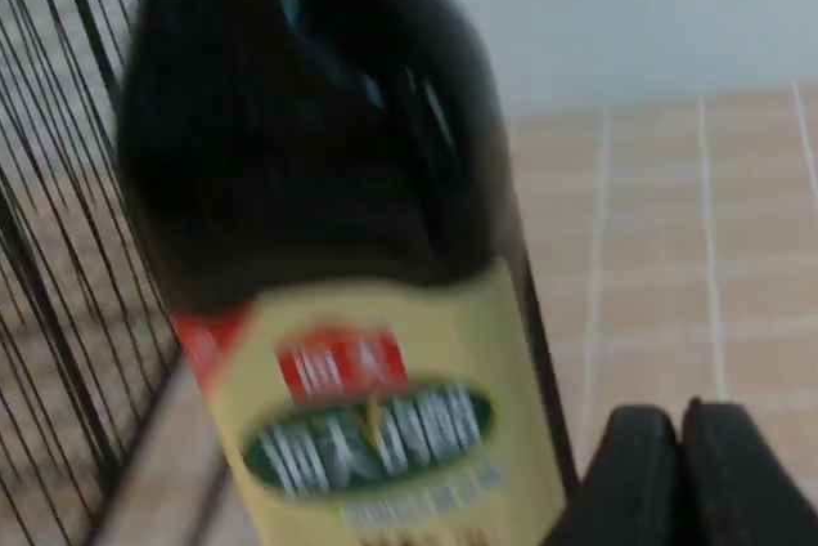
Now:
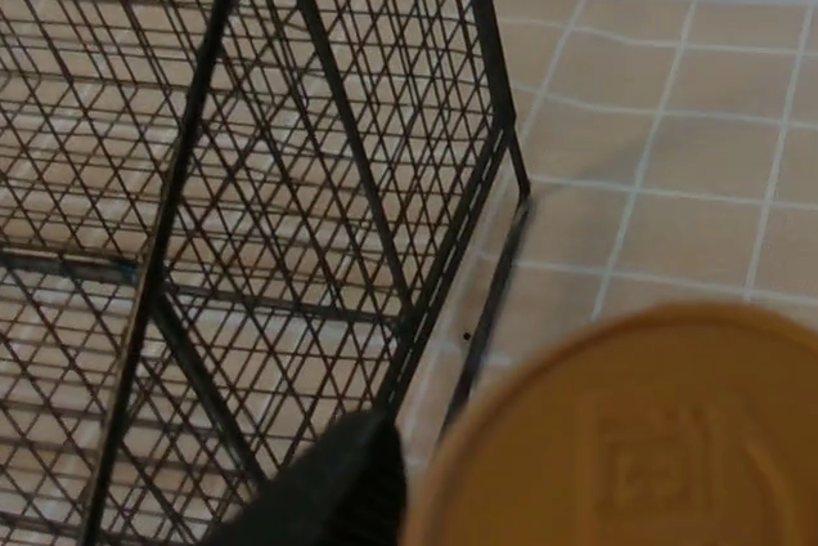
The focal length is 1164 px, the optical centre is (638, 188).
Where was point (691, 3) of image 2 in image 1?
hidden
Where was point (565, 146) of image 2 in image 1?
hidden
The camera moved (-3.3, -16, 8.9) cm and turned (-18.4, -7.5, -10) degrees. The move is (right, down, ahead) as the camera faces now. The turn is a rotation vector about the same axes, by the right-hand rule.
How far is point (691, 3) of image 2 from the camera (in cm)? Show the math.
Match in image 1: hidden, so can't triangulate
Depth by eye ≈ 51.0 cm
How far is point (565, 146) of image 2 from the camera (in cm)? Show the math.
Match in image 1: hidden, so can't triangulate
Depth by eye ≈ 45.6 cm
